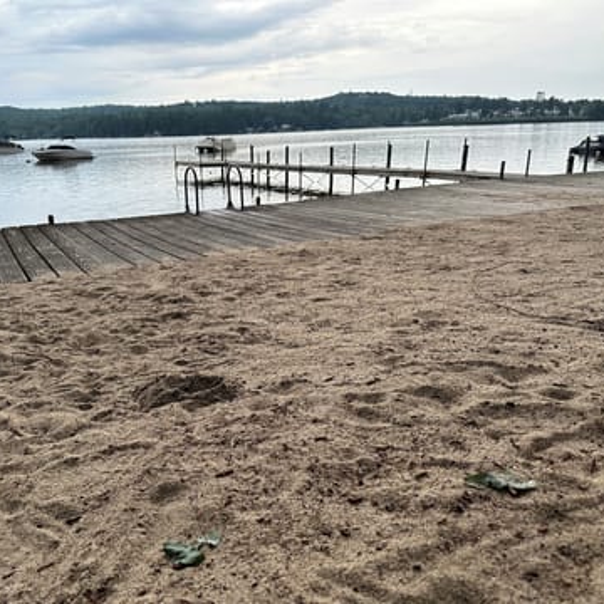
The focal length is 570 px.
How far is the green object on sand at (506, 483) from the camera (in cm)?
198.0
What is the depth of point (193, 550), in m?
1.80
